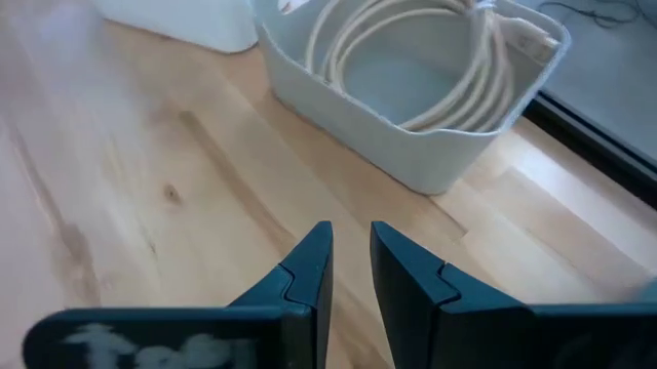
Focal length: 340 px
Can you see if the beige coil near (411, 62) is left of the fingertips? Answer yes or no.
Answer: no
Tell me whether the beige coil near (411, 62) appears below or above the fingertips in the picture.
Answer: above
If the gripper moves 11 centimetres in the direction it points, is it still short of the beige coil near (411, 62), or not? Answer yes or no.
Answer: yes
